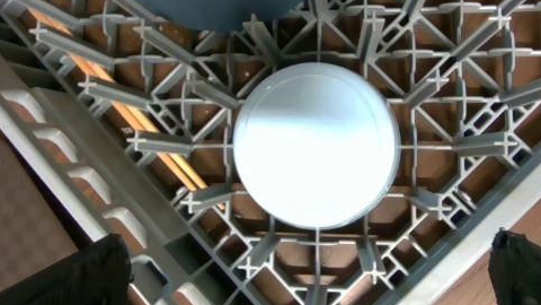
jaw tip to the grey rack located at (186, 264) distance:
0.203 m
